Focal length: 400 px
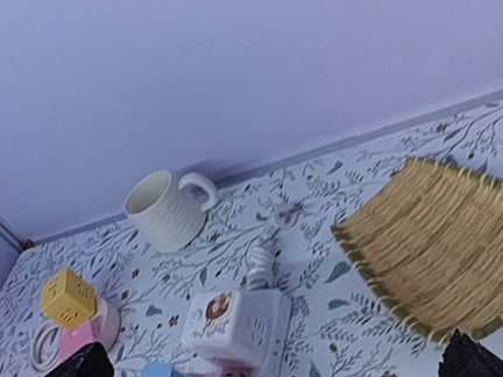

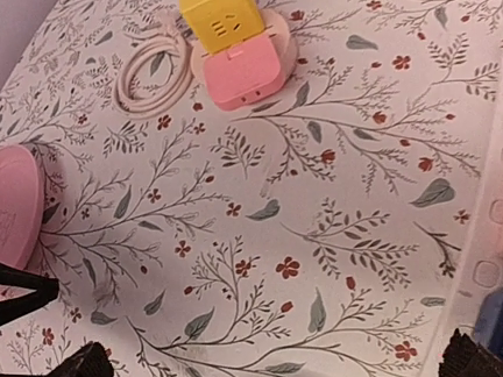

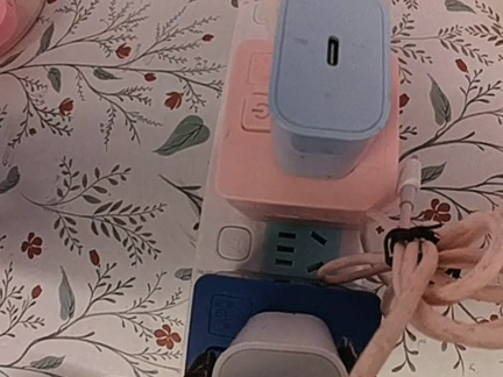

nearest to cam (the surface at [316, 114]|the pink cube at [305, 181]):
surface at [316, 114]
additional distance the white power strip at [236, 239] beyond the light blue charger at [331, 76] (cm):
9.6
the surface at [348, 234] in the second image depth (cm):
28.3
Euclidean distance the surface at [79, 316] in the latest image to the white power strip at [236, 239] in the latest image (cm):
11.4
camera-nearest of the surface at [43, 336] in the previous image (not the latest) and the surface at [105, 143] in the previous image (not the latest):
surface at [43, 336] in the previous image (not the latest)
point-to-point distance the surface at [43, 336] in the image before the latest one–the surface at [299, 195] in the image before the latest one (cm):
29.1
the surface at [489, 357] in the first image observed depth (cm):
7.6
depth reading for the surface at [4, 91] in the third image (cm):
25.4
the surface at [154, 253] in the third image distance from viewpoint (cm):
21.6
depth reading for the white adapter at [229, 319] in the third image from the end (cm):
32.0
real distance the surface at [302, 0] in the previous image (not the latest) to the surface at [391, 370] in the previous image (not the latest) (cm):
36.1
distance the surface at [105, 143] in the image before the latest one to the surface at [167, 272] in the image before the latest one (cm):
17.1
